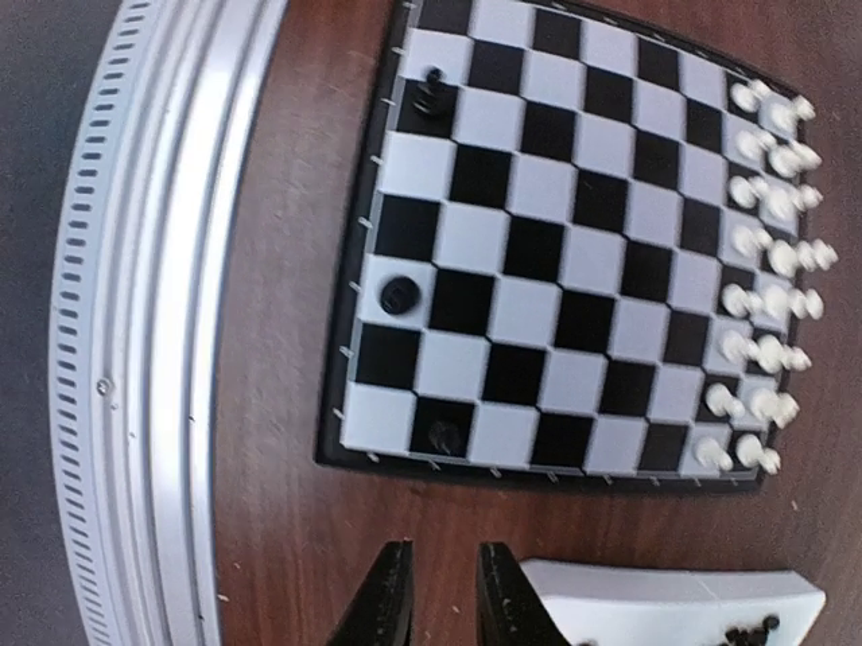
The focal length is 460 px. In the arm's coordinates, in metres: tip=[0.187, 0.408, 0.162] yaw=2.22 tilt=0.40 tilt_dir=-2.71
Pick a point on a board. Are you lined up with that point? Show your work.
Board: at (552, 218)
Going straight down, the gripper lands at: (421, 424)
Error right in the image ≈ 0.068 m
Error up in the image ≈ 0.101 m
Image right, in the arm's axes = (cos(yaw), sin(yaw)) = (cos(2.22), sin(2.22)) = (-0.605, 0.797)
Image up, in the arm's axes = (-sin(yaw), cos(yaw)) = (-0.797, -0.605)
Move = error right · image right + error up · image up = 0.068 · (-0.605, 0.797) + 0.101 · (-0.797, -0.605) = (-0.122, -0.007) m
Goal = tip + move = (0.187, 0.408) + (-0.122, -0.007) = (0.065, 0.401) m
Length of the move = √((-0.122)² + (-0.007)²) = 0.122 m
Lined up (within 0.02 m)? 0.122 ≥ 0.02, so no
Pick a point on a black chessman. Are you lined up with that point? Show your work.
Black chessman: at (433, 101)
Going straight down, the gripper lands at: (421, 424)
Error right in the image ≈ 0.008 m
Error up in the image ≈ 0.157 m
Image right, in the arm's axes = (cos(yaw), sin(yaw)) = (cos(2.22), sin(2.22)) = (-0.605, 0.797)
Image up, in the arm's axes = (-sin(yaw), cos(yaw)) = (-0.797, -0.605)
Move = error right · image right + error up · image up = 0.008 · (-0.605, 0.797) + 0.157 · (-0.797, -0.605) = (-0.130, -0.089) m
Goal = tip + move = (0.187, 0.408) + (-0.130, -0.089) = (0.057, 0.319) m
Length of the move = √((-0.130)² + (-0.089)²) = 0.158 m
Lined up (within 0.02 m)? 0.158 ≥ 0.02, so no
